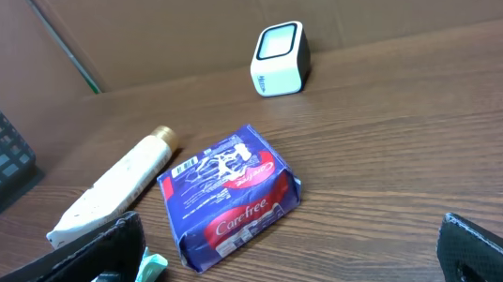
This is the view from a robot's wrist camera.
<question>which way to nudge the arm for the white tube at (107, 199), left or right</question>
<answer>That's left.</answer>
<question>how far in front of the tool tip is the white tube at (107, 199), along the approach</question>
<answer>Around 23.2 centimeters to go.</answer>
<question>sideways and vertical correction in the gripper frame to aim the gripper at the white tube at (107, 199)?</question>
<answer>Move 23.2 centimeters to the left and 18.2 centimeters down.</answer>
